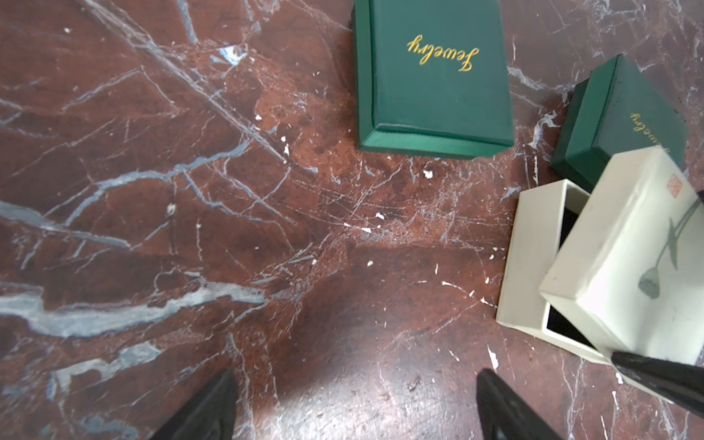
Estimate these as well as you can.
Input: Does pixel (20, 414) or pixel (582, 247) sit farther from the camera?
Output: pixel (582, 247)
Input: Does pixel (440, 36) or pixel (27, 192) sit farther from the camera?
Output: pixel (440, 36)
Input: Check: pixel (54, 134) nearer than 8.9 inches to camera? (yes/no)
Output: yes
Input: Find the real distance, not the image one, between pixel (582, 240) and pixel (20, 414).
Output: 9.6 inches
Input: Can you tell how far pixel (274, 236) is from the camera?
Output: 5.6 inches
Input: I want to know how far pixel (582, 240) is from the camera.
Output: 5.5 inches
